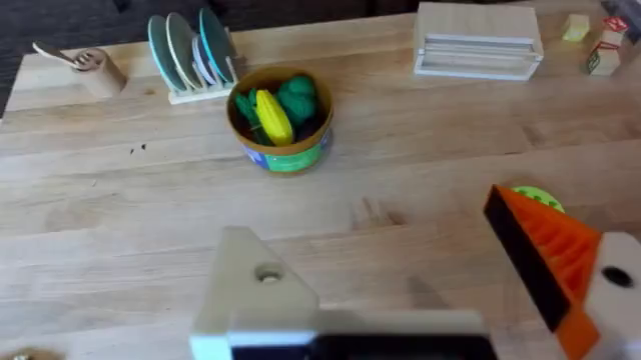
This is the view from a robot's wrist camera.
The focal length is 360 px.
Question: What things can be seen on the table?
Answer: There is a tub of toy vegetables, a rack of plates, a small wooden cup with utensils in it, a pale wooden box, some small blocks and a yellow-green item partly hidden by the gripper.

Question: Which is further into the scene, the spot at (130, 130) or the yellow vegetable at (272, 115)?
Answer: The spot at (130, 130)

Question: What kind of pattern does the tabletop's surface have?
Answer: The tabletop has a light wood grain pattern.

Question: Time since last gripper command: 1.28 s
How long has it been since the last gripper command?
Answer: It has been 1.28 s since the last gripper command.

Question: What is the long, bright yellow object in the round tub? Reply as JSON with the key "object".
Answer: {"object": "toy corn cob"}

